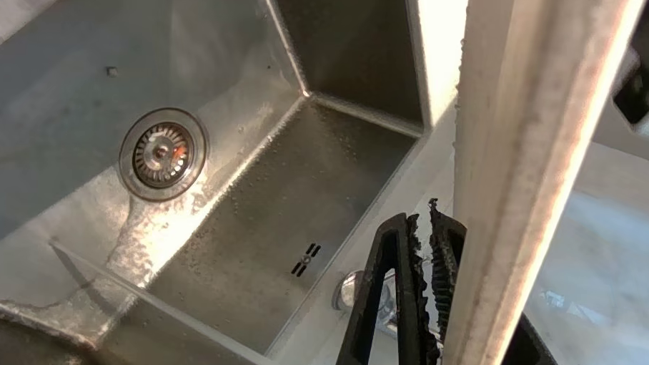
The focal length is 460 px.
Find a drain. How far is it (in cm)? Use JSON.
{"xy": [163, 149], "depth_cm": 55.0}
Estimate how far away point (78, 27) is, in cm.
41.6
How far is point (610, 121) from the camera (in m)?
0.689
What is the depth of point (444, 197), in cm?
71.0
